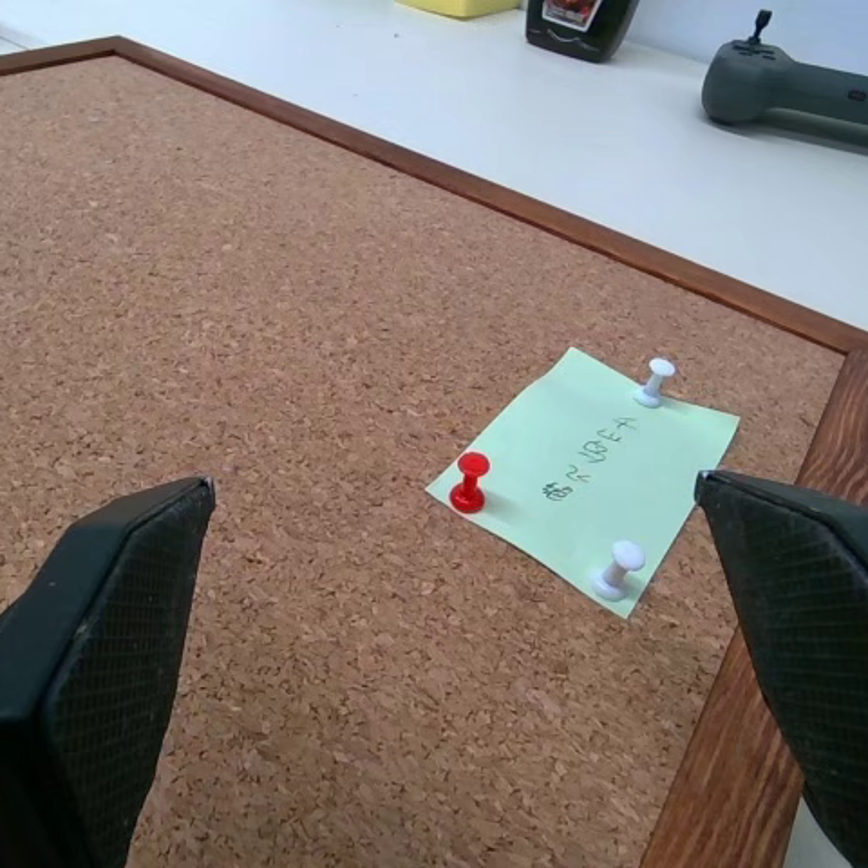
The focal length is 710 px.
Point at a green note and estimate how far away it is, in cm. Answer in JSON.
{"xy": [586, 474], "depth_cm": 17.3}
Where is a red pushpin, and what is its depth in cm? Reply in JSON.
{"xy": [467, 481], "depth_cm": 15.6}
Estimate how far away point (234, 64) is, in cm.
40.4
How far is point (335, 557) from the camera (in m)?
0.146
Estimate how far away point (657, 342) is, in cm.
22.3
